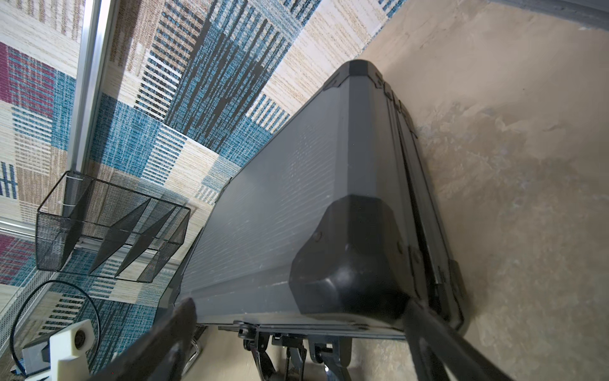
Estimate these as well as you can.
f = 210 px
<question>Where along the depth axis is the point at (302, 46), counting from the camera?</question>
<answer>0.418 metres from the camera.</answer>
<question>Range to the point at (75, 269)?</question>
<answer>It's about 0.755 metres away.</answer>
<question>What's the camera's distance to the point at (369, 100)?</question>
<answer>Around 0.181 metres.</answer>
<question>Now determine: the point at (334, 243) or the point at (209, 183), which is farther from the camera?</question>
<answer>The point at (209, 183) is the farther one.</answer>
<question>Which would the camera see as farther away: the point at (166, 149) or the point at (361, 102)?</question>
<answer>the point at (166, 149)</answer>
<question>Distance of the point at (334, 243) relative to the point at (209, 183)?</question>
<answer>Somewhere around 0.622 metres.</answer>
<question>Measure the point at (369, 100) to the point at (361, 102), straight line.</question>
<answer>roughly 0.007 metres</answer>
